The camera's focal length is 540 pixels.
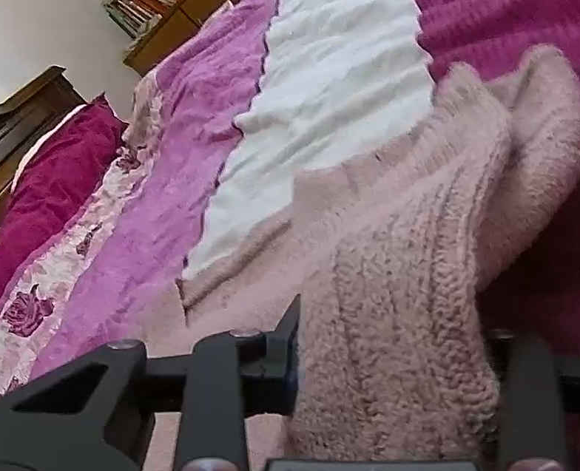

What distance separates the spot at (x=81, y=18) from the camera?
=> ~2.57m
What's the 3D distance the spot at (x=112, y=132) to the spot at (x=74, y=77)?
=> ~1.07m
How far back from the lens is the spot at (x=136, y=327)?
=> ~0.51m
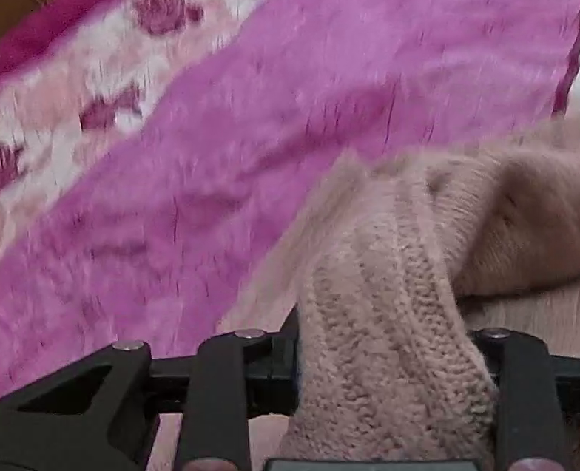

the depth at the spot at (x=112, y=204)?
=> ~0.44m
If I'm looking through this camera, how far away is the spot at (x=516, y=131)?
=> ~0.30m
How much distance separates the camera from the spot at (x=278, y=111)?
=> ~0.43m
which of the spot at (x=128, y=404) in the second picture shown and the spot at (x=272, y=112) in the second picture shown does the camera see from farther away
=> The spot at (x=272, y=112) in the second picture shown
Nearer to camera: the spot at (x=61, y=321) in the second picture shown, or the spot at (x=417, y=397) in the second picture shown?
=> The spot at (x=417, y=397) in the second picture shown
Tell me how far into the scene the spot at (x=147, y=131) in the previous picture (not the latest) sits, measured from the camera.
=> ~1.41m
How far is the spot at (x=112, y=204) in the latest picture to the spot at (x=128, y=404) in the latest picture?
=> ~0.38m
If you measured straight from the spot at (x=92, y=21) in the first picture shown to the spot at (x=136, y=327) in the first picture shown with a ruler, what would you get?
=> ~2.59m
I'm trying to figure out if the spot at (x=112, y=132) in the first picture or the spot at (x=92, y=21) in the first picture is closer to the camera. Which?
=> The spot at (x=112, y=132) in the first picture
